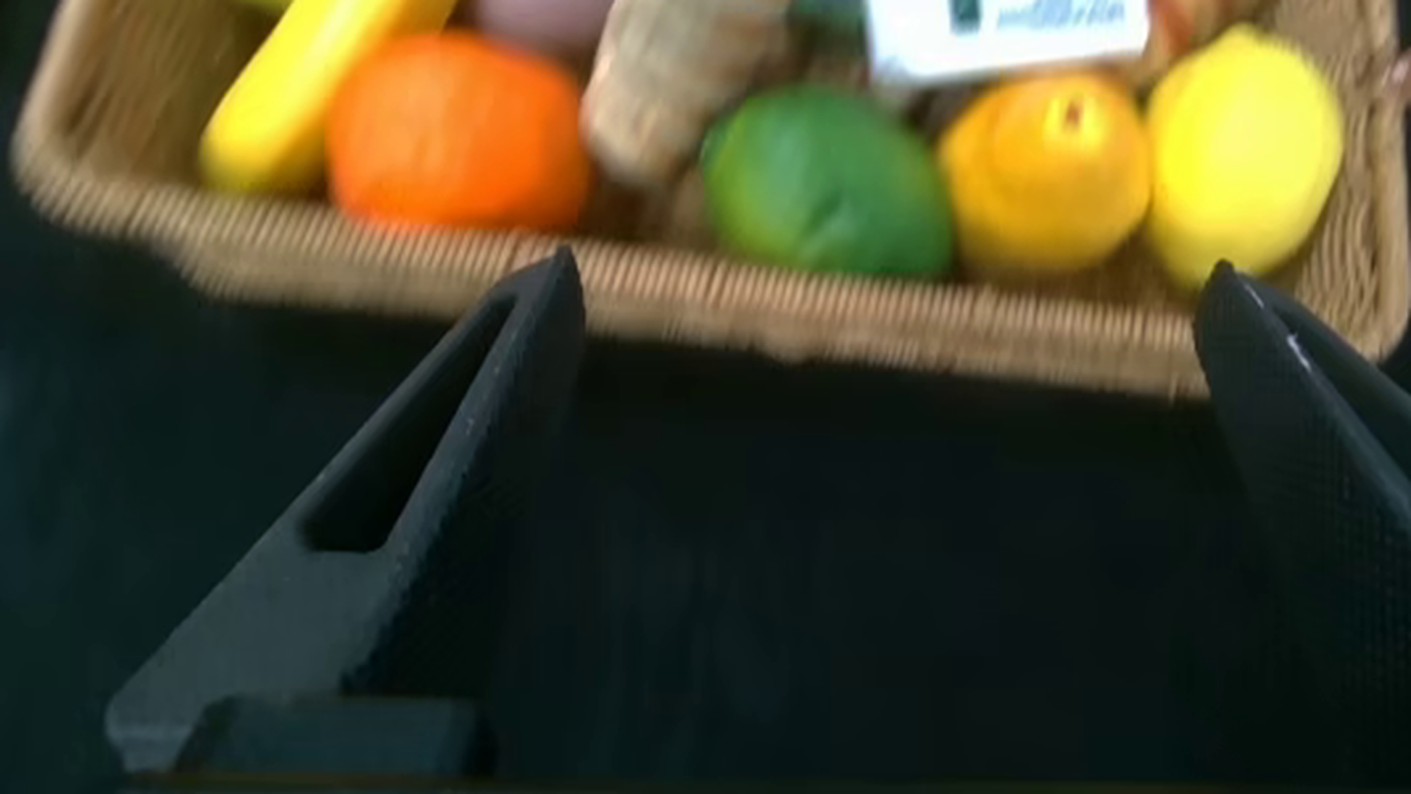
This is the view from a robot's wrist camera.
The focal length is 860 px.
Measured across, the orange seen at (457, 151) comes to 7 cm.
